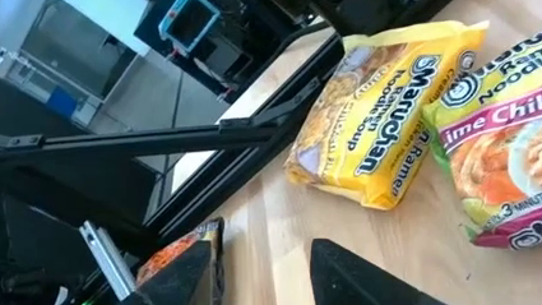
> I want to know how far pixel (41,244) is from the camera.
89.5 inches
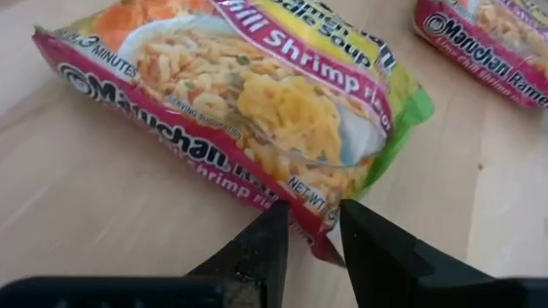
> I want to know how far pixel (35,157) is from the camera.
4.3 inches
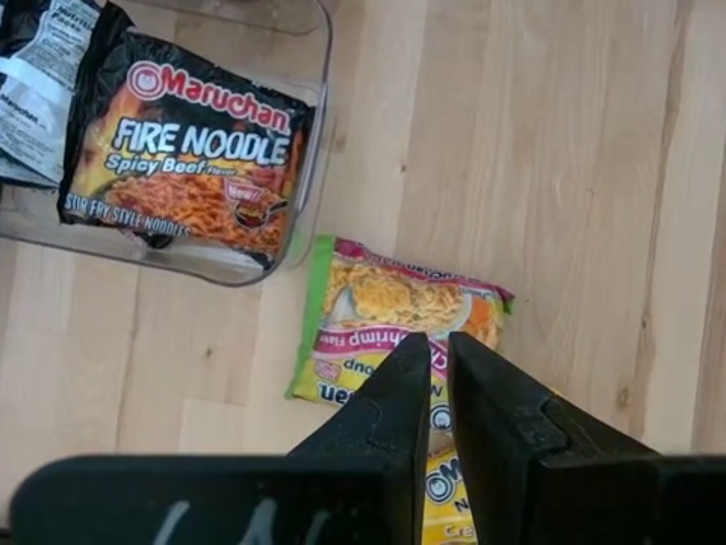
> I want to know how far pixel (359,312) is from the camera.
13.0 inches
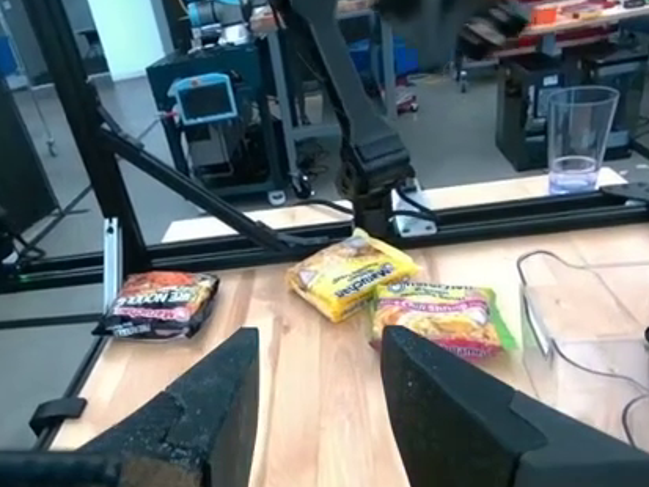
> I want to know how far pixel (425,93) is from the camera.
175.2 inches
